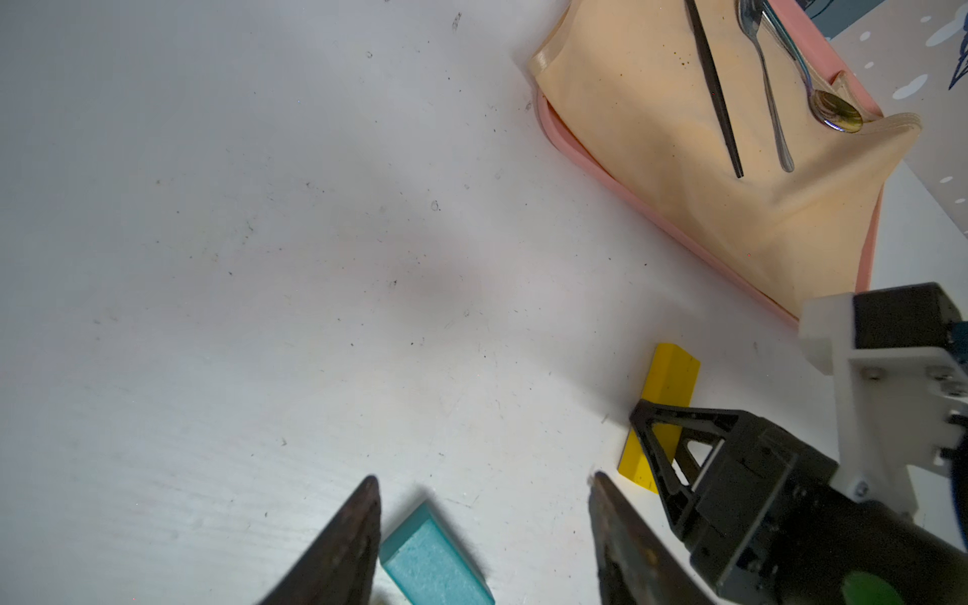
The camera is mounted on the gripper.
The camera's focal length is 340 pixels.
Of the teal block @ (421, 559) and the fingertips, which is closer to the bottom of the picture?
the teal block @ (421, 559)
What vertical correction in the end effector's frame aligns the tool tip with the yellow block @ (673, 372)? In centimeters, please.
6.1 centimeters down
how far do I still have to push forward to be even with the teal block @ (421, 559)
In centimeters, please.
about 3.2 centimeters
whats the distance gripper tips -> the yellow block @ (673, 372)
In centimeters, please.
about 19.0 centimeters
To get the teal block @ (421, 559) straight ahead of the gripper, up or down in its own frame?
down
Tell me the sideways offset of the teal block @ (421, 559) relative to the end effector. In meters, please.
0.030 meters to the left
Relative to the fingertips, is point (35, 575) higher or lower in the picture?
lower
